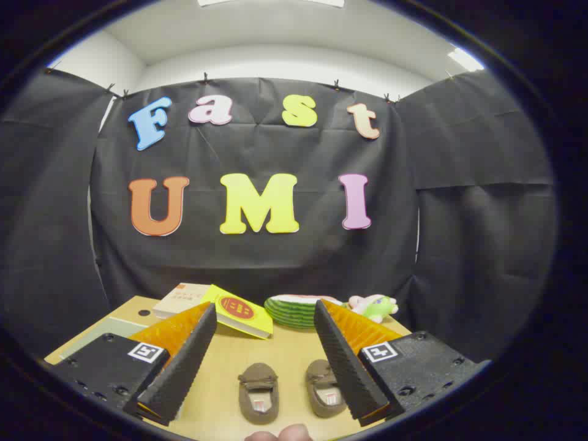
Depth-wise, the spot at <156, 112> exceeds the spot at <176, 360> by 64 centimetres.
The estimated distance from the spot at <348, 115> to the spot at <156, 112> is 104 centimetres.
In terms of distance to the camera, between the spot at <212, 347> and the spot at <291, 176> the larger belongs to the spot at <291, 176>.
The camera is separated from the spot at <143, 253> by 73 centimetres.
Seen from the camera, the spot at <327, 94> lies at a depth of 89 centimetres.
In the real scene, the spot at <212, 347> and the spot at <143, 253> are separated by 61 centimetres, point to point.
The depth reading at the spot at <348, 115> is 91 centimetres.
